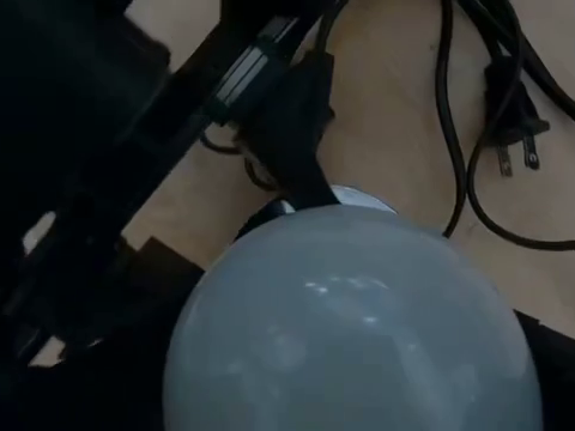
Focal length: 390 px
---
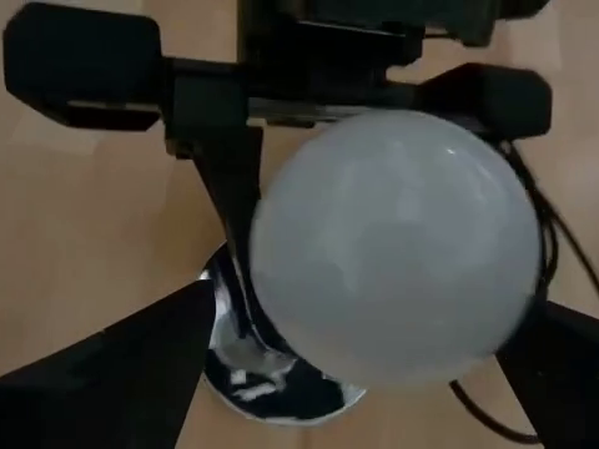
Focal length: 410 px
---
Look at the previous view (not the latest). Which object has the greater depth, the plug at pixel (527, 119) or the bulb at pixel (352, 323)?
the plug

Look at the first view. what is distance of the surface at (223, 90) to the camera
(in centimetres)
11.2 cm

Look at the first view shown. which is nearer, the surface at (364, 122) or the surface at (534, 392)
the surface at (534, 392)

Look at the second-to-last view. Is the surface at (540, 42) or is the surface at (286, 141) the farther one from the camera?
the surface at (540, 42)

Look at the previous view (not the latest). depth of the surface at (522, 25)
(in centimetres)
18.4 cm

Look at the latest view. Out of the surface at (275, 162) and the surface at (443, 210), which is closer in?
the surface at (443, 210)

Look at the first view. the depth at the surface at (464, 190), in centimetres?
18.7 cm

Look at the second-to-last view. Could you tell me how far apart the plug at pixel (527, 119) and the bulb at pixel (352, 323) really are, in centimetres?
16.4 cm

